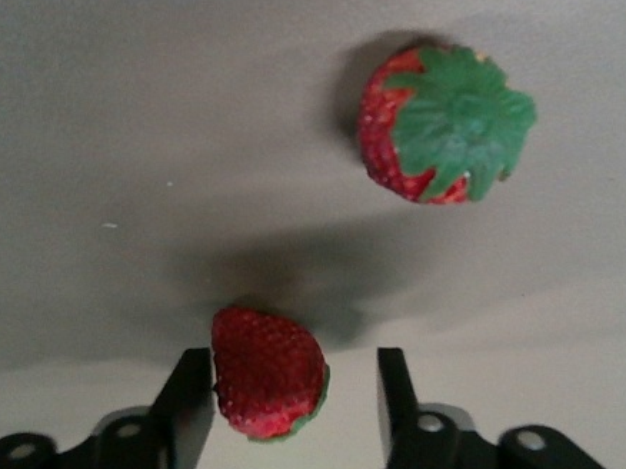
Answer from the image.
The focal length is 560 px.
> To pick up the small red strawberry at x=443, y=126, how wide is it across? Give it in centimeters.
roughly 3.0 cm
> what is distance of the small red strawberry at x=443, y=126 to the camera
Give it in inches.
roughly 3.7 in
